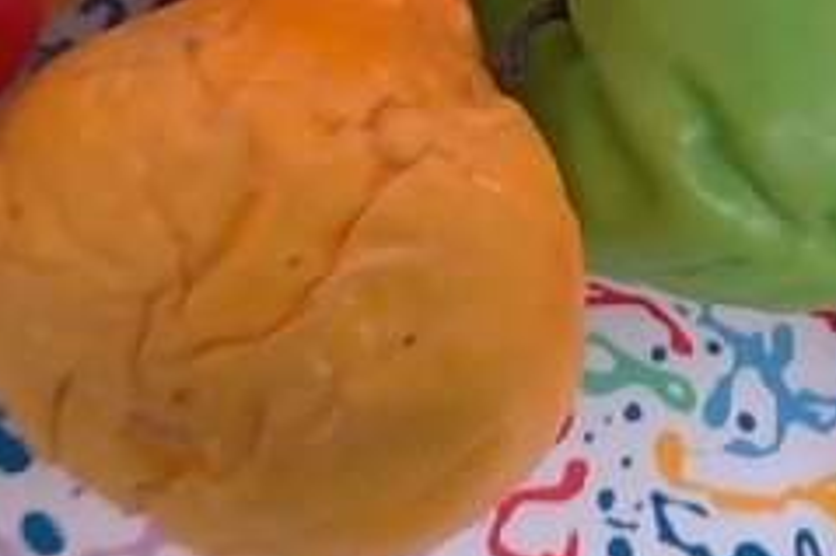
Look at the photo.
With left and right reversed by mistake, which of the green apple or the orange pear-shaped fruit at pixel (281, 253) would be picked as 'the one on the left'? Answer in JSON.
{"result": "the green apple"}

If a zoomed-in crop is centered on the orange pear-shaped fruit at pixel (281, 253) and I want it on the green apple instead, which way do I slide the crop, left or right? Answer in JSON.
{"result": "right"}

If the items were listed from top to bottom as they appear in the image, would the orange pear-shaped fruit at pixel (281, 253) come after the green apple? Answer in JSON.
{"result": "yes"}

